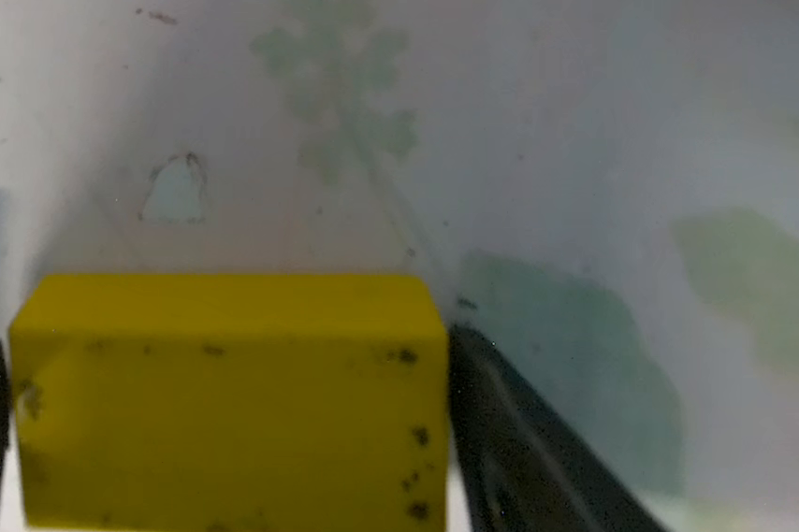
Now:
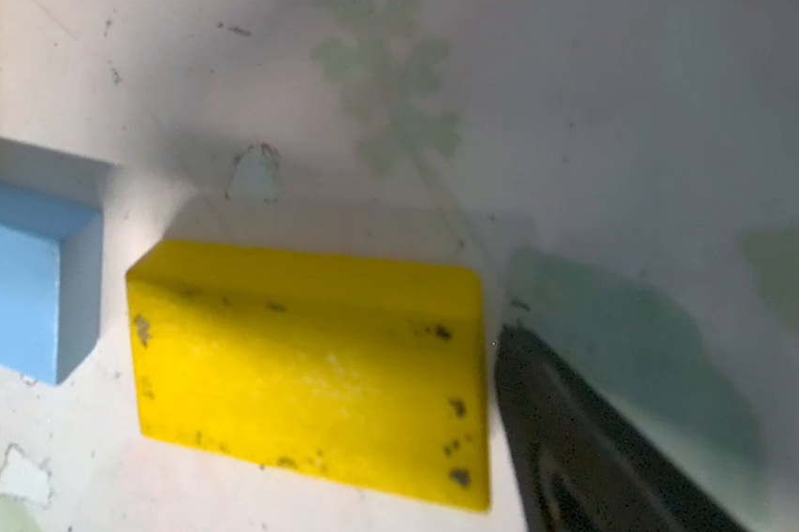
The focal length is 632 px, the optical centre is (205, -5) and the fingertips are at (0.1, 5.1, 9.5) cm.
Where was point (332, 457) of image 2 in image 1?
[273, 514]
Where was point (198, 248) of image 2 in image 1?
[108, 283]
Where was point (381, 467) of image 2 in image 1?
[331, 515]
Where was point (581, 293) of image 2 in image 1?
[528, 292]
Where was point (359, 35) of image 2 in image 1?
[308, 23]
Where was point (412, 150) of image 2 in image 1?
[362, 154]
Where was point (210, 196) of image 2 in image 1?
[118, 220]
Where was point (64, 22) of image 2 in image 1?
out of view
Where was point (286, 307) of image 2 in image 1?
[225, 348]
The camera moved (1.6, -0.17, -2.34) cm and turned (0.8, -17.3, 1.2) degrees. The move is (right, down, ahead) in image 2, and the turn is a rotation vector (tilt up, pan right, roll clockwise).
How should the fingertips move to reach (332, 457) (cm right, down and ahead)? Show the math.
Same point in image 1: (273, 514)
Lens distortion: small
With the camera's turn undone = (273, 514) rotated by (-0.8, 17.3, -1.2) degrees = (494, 572)
Shift in x = 494 - 332 = 162 px
Pixels from centre = 494 - 205 = 289 px
Depth = (focal length * move right - pixels from centre * move ahead) / shift = (632 * 1.6 - 289 * (-2.34)) / 162 = (1011.2 - (-676.26)) / 162 = 1687.46 / 162 = 10.4 cm
Right of the camera ~ 2.1 cm
Down from the camera ~ 7.1 cm
Offset = (right, down, depth) - fingertips = (2.1, 7.1, 10.4) - (0.1, 5.1, 9.5) = (2.0, 2.0, 0.9) cm
Between the fingers? no
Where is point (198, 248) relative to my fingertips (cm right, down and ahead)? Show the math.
Same point in image 1: (108, 283)
Lens distortion: small
With the camera's turn undone = (108, 283) rotated by (-0.8, 17.3, -1.2) degrees = (307, 294)
Shift in x = 307 - 198 = 109 px
Pixels from centre = 307 - 205 = 102 px
Depth = (focal length * move right - pixels from centre * move ahead) / shift = (632 * 1.6 - 102 * (-2.34)) / 109 = (1011.2 - (-238.68)) / 109 = 1249.88 / 109 = 11.5 cm
Right of the camera ~ -0.1 cm
Down from the camera ~ 4.3 cm
Offset = (right, down, depth) - fingertips = (-0.1, 4.3, 11.5) - (0.1, 5.1, 9.5) = (-0.2, -0.8, 2.0) cm
Between the fingers? no
